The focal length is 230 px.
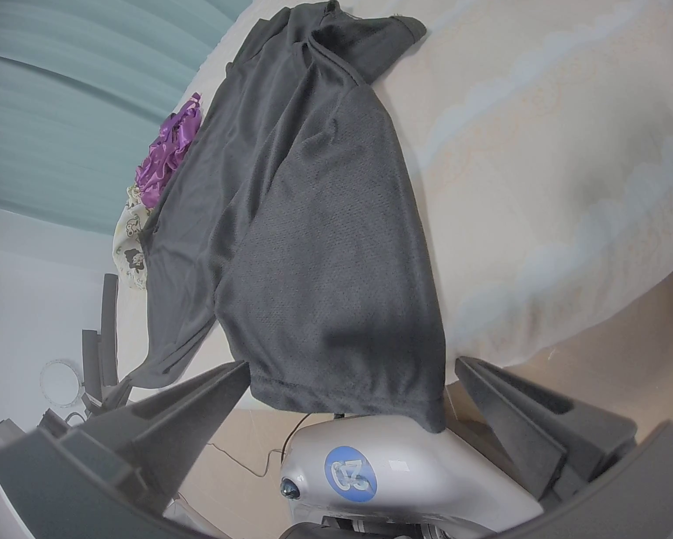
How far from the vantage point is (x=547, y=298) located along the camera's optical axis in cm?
6.7

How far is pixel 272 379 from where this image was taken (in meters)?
0.141

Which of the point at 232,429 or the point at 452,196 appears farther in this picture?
the point at 232,429

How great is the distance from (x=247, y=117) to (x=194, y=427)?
0.288 metres

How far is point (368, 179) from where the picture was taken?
111mm

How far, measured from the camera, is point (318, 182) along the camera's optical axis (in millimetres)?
130

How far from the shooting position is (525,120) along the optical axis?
6.6 centimetres

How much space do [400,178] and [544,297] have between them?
0.268 ft

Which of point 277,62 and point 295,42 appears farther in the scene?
point 277,62

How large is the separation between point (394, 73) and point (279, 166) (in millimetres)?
108

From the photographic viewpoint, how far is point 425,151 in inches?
3.85

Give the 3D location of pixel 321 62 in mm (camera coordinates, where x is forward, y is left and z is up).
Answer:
(148, 14, 175)

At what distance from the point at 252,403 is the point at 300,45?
1.168 feet

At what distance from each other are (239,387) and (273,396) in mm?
59

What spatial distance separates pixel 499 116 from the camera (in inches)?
2.89

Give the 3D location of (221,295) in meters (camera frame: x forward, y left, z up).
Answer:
(0.170, 0.090, -0.021)

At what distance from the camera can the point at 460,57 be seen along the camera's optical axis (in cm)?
8.3

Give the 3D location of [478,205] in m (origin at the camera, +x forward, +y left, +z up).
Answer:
(0.081, -0.058, 0.025)

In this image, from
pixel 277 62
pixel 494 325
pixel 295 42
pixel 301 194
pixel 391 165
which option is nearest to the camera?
pixel 494 325

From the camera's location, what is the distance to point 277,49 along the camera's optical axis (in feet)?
0.732

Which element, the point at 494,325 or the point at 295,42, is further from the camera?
the point at 295,42

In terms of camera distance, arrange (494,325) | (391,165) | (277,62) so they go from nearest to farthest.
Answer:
(494,325), (391,165), (277,62)
